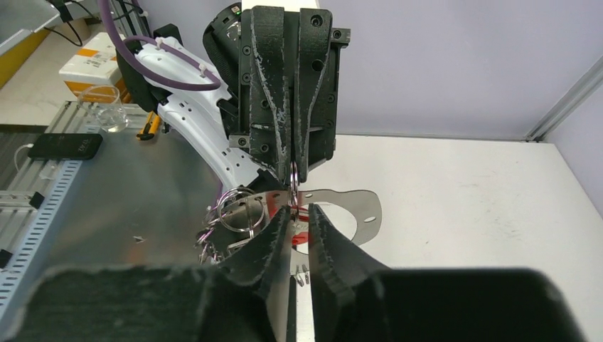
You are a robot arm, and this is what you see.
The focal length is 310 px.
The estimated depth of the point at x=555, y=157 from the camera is 80 cm.
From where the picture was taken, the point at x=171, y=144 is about 75 cm away.
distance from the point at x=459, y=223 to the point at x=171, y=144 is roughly 69 cm
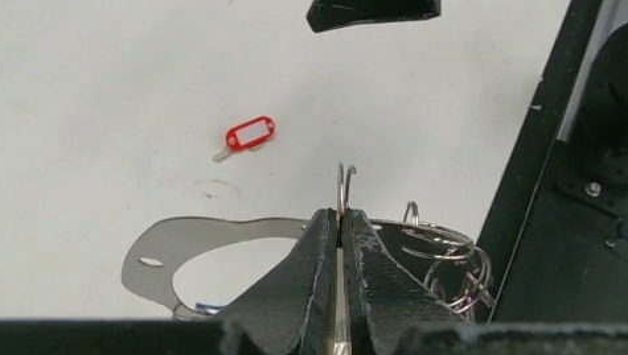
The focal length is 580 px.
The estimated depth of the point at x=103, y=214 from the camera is 52 cm.
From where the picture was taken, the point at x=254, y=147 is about 55 cm away.
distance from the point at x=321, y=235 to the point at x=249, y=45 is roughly 52 cm
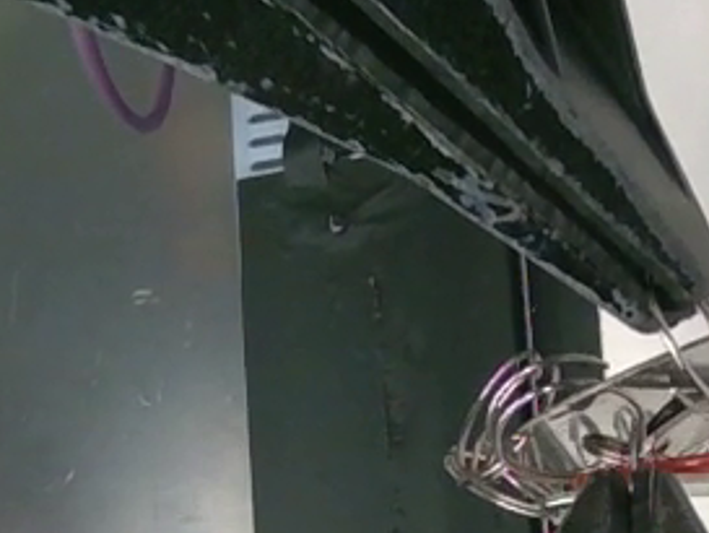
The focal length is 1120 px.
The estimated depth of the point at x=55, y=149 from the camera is 59 cm.
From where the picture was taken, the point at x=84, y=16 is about 13 cm away.
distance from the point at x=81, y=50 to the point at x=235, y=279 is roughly 14 cm
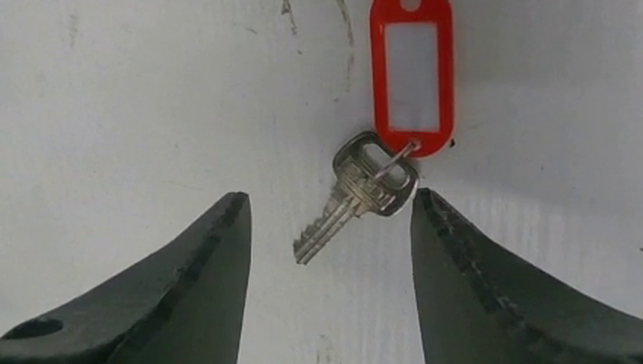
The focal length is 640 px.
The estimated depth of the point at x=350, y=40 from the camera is 17 cm.
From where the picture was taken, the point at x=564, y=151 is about 16 cm away.
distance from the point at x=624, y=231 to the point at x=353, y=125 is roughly 8 cm
